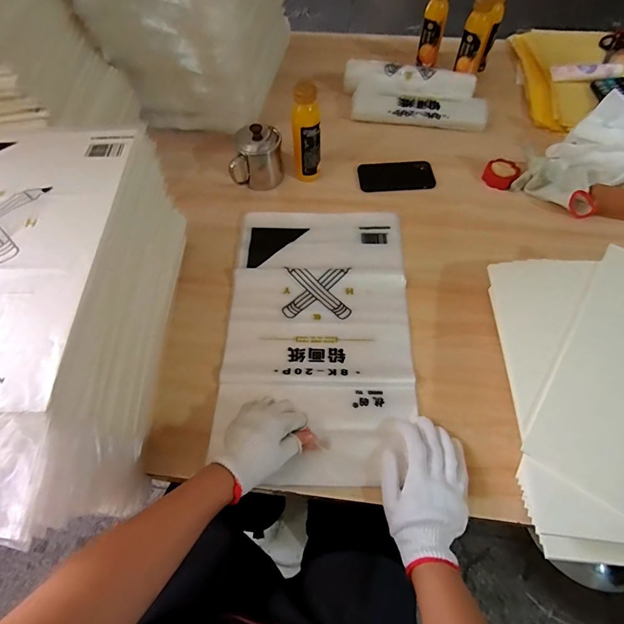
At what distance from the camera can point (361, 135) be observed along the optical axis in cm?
83.7

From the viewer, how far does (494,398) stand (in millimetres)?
522

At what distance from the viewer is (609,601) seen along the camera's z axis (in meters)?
1.02

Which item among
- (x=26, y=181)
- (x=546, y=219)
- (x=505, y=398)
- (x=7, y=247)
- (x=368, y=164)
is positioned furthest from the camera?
(x=368, y=164)

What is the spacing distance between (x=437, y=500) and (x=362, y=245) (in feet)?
1.36

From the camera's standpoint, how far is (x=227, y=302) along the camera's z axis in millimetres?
623

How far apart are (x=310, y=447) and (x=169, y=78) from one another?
74.4 cm

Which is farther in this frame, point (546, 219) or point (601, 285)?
point (546, 219)

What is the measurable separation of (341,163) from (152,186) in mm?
407

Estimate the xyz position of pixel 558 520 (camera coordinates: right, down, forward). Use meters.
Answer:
(0.284, 0.239, 0.440)

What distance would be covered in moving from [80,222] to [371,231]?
45.9 centimetres

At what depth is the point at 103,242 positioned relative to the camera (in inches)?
15.87

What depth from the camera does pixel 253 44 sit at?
29.05 inches

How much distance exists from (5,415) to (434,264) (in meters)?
0.60

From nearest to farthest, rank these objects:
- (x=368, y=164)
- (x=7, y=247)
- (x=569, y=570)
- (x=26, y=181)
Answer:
(x=7, y=247)
(x=26, y=181)
(x=368, y=164)
(x=569, y=570)

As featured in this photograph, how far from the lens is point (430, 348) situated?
575mm

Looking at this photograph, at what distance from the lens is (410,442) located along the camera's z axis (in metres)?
0.49

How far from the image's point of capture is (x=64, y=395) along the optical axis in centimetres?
33.2

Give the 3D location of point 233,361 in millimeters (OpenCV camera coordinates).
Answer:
(-118, 74, 571)

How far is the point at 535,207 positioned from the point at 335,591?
0.71 meters

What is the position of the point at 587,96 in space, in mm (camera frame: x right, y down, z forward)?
(605, -474, 839)

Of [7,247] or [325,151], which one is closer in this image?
[7,247]

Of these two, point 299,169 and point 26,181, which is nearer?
point 26,181
